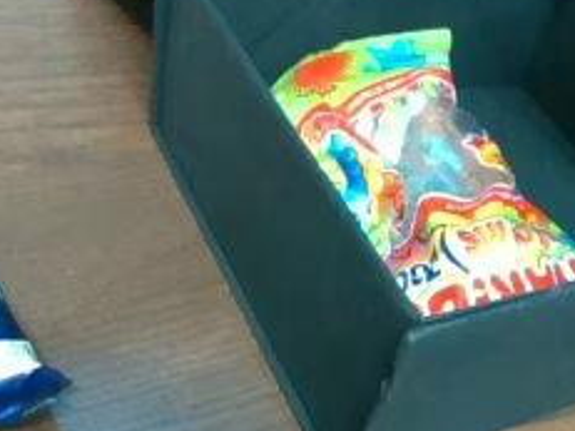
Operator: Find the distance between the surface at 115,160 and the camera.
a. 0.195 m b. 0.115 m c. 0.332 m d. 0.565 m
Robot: c
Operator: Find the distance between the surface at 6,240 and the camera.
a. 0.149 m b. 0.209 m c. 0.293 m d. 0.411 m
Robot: c
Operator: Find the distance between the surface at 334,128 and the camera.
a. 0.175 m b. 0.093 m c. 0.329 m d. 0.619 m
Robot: c
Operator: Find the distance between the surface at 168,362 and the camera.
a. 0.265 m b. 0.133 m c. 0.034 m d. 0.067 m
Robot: a
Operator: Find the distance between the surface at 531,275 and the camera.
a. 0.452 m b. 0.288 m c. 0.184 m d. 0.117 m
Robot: b
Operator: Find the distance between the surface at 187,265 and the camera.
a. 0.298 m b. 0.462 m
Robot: a
